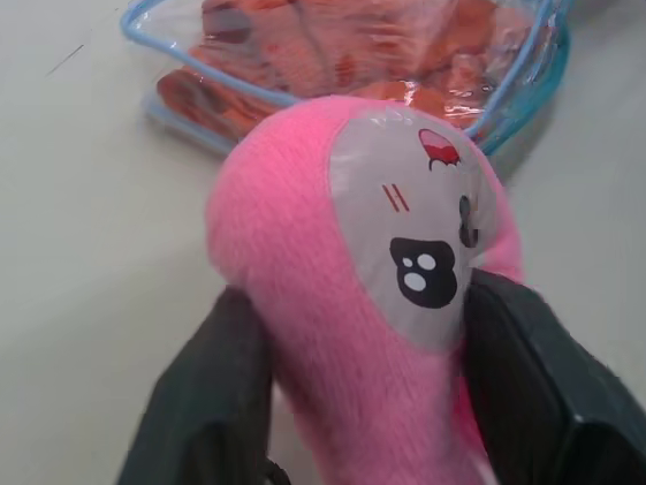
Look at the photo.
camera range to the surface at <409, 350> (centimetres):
7.3
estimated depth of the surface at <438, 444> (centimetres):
7.3
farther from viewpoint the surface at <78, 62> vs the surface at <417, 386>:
surface at <78, 62>
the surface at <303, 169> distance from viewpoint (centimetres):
8.0
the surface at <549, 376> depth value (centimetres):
6.2
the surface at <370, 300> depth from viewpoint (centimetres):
7.2
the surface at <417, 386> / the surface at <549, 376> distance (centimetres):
2.0
